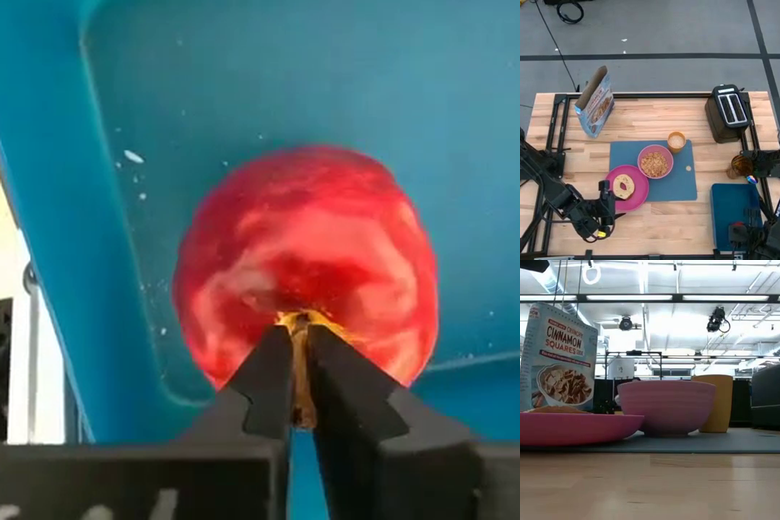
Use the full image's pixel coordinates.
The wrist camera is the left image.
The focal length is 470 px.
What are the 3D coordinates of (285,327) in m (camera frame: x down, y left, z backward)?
(0.015, -0.006, -0.105)

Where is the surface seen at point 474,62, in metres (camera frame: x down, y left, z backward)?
(-0.071, -0.077, -0.169)

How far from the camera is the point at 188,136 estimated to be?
170mm

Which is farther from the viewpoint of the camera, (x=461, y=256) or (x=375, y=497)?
(x=461, y=256)

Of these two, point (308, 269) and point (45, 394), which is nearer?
point (308, 269)

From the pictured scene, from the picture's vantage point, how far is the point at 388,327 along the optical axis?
113mm

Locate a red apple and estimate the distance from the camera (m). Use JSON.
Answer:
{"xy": [304, 267], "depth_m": 0.110}

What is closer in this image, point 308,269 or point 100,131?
point 308,269

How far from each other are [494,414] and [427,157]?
0.109 metres

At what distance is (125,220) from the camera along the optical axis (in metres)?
0.179

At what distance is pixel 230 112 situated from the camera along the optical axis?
0.550 feet

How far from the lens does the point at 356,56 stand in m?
0.165

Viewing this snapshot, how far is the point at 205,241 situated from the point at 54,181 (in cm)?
4.5

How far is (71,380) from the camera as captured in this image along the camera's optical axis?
131mm

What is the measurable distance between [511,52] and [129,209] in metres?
0.151

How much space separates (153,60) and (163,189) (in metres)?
0.044

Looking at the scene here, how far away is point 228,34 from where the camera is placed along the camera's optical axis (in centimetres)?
15.9

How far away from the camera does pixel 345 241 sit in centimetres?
11.0
